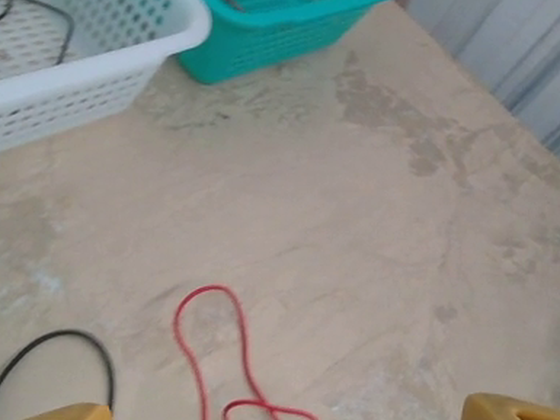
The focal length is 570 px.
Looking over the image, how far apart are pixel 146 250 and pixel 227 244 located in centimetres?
6.2

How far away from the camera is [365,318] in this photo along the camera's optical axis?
43.6 centimetres

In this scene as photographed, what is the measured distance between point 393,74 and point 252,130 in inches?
8.73

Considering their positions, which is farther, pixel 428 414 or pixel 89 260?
pixel 428 414

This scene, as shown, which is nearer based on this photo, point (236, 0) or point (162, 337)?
point (162, 337)

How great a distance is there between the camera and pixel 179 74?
51.2cm

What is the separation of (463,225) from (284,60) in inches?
9.57

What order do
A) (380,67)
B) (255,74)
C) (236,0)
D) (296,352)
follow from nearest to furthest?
(296,352) < (255,74) < (236,0) < (380,67)

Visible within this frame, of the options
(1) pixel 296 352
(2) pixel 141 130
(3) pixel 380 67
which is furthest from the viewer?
(3) pixel 380 67

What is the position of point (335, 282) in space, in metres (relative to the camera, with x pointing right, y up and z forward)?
(0.043, -0.057, 0.445)

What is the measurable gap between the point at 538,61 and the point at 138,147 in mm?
536

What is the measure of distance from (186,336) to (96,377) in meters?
0.063

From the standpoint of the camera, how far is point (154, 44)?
0.365 meters

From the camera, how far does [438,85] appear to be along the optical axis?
67.1cm

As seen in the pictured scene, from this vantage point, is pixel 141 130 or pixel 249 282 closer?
pixel 249 282

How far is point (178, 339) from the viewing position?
0.369 m

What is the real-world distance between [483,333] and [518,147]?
0.278m

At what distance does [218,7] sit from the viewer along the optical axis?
1.353 ft

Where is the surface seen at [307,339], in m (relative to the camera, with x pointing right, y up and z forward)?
(0.020, -0.093, 0.406)

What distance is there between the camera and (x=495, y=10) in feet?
2.408

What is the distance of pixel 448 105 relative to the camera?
654 mm

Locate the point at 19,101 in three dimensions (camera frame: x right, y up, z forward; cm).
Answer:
(-14.1, 5.9, 30.6)

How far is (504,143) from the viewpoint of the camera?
65.2 centimetres
